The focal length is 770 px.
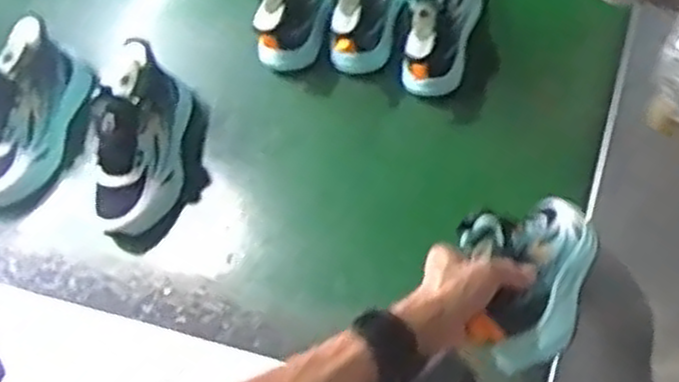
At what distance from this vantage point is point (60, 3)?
123.4cm

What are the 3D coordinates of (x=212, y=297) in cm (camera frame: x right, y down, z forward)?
(-13.8, 12.3, 93.5)

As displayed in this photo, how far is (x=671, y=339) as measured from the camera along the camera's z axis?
76.9 cm

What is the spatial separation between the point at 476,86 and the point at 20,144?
0.553m

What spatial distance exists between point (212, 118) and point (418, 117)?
0.267m

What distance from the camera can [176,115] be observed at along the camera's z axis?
1.004m

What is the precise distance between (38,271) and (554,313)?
644 mm

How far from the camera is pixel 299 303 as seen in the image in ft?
3.028

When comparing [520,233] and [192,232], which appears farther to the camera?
[192,232]

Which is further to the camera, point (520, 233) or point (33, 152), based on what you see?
point (33, 152)

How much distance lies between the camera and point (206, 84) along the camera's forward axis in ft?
3.500

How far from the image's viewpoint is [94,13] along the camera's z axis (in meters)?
1.260

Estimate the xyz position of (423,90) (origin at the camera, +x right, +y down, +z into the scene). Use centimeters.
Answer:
(10.8, -12.5, 95.3)

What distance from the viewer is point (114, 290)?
0.962 metres

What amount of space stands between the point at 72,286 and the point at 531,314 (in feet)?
1.892

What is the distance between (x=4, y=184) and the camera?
1.024 meters

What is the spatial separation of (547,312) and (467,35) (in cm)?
45.8

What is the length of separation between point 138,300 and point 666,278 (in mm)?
607

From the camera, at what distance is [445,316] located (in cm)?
58.1

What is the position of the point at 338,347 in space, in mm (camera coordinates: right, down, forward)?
(3, 107, 533)
